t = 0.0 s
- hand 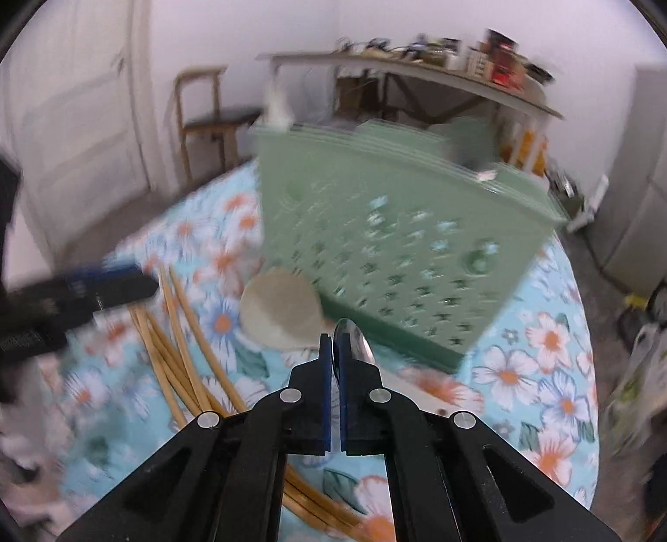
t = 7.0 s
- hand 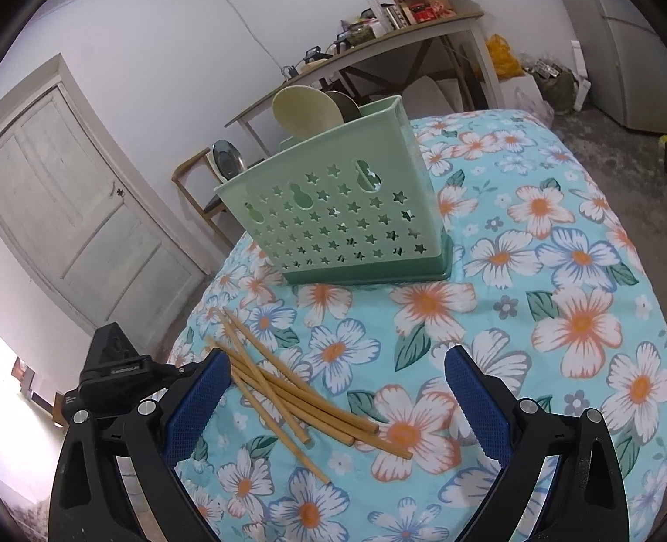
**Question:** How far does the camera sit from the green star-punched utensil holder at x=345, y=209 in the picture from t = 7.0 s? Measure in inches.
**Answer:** 7.8 inches

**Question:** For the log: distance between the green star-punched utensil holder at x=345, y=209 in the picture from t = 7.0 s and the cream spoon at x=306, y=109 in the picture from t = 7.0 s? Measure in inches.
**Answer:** 3.4 inches

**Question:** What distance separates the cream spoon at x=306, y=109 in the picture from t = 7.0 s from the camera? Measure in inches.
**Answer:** 7.1 inches

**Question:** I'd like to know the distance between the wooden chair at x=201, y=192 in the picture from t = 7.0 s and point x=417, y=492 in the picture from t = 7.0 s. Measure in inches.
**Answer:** 69.1 inches

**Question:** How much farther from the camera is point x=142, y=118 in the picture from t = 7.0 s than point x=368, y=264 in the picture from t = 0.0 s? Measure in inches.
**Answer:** 38.3 inches

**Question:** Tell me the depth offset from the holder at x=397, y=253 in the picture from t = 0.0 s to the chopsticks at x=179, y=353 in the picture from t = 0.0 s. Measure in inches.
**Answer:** 1.6 inches

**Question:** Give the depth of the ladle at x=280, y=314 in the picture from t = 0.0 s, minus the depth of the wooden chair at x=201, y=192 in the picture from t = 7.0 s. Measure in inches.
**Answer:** -52.1 inches

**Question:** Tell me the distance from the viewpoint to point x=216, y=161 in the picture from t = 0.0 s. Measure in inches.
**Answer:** 58.4 inches

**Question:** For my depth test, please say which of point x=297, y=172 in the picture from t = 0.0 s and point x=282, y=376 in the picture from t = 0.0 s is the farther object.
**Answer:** Point x=282, y=376 in the picture from t = 0.0 s

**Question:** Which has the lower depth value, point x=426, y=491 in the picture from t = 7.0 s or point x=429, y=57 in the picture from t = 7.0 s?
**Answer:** Point x=426, y=491 in the picture from t = 7.0 s

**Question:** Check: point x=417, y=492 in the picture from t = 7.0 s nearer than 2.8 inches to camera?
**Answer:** No

